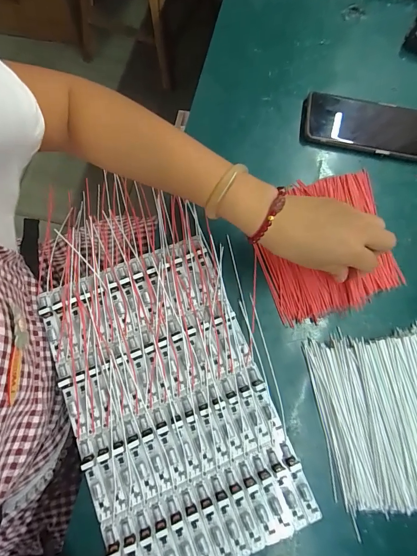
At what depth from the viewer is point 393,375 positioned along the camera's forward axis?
0.369 m

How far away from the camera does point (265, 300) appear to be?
389mm

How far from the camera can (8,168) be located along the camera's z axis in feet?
0.859

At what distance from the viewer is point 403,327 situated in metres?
0.394

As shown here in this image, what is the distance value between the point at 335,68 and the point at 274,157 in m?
0.176

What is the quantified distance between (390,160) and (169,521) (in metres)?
0.476

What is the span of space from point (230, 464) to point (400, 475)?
154 mm

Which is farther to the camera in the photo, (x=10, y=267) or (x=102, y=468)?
(x=102, y=468)

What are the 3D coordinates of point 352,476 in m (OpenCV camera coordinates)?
(0.134, 0.187, 0.352)

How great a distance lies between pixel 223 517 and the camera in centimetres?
33.5

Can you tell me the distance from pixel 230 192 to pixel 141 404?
0.227 meters

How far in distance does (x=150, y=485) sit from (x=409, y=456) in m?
0.246

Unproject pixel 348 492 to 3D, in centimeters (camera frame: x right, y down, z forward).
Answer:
(12.9, 20.1, 35.1)

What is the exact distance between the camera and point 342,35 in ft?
1.549

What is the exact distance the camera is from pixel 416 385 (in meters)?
0.371

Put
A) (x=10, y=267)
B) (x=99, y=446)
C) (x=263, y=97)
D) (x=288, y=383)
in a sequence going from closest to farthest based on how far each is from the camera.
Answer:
1. (x=10, y=267)
2. (x=99, y=446)
3. (x=288, y=383)
4. (x=263, y=97)

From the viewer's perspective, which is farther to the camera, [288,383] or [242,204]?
[288,383]

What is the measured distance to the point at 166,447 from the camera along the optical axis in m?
0.337

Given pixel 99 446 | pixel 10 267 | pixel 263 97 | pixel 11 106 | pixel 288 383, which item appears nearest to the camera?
pixel 11 106

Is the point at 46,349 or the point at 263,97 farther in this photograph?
the point at 263,97

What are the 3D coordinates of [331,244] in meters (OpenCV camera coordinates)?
(0.108, -0.032, 0.310)

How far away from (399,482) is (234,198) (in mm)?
300

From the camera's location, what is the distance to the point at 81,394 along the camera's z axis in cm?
33.6
